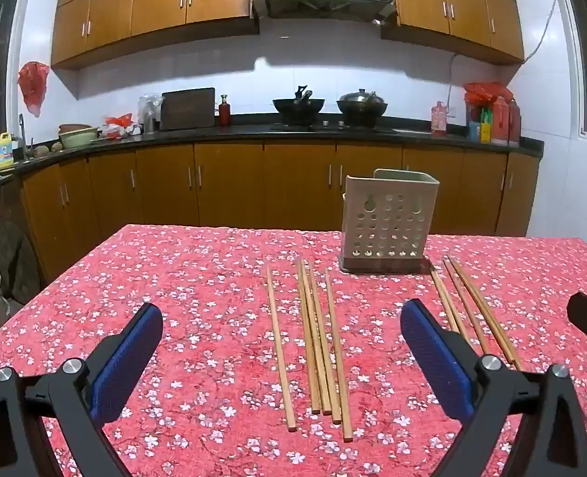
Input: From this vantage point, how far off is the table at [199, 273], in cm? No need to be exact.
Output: 41 centimetres
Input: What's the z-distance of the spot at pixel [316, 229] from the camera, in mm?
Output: 1613 millimetres
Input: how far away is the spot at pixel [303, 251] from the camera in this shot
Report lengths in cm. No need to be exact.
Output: 48 centimetres
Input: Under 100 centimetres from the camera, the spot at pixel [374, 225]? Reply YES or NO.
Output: YES
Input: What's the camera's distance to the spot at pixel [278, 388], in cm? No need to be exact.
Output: 23 centimetres
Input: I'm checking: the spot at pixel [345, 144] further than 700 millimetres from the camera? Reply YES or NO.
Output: YES
